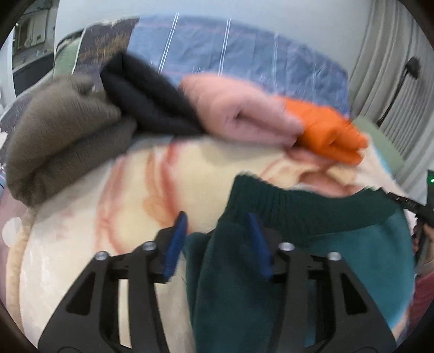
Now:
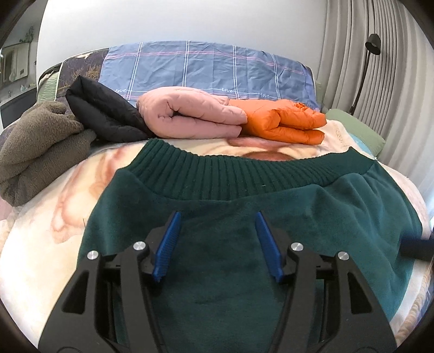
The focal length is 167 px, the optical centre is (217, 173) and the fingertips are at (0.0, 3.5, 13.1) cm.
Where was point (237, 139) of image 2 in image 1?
[293, 152]
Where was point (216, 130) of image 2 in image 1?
[275, 138]
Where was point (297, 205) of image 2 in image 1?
[350, 247]
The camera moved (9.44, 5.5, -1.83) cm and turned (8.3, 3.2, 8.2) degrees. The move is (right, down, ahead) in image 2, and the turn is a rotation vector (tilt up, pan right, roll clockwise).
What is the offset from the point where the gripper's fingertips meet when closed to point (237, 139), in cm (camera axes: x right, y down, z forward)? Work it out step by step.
Same point in image 1: (293, 152)
Lens distortion: too large to triangulate
Depth by eye ≈ 36.2 cm
Right of the camera ≈ 4.5 cm
Down from the camera ≈ -7.4 cm
From the fingertips = (right, down, depth) − fingertips = (4.5, -7.4, 36.2) − (0.0, 3.5, 13.1) = (4.5, -10.9, 23.1) cm
Is that point where the fingertips would close? no
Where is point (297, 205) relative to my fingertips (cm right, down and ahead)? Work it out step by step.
Same point in image 1: (350, 247)
Lens distortion: too large to triangulate
Depth by eye ≈ 15.3 cm
Right of the camera ≈ 8.2 cm
Down from the camera ≈ 3.3 cm
From the fingertips = (right, down, depth) − fingertips = (8.2, 3.3, 15.3) − (0.0, 3.5, 13.1) = (8.2, -0.2, 2.2) cm
Is that point where the fingertips would close? no
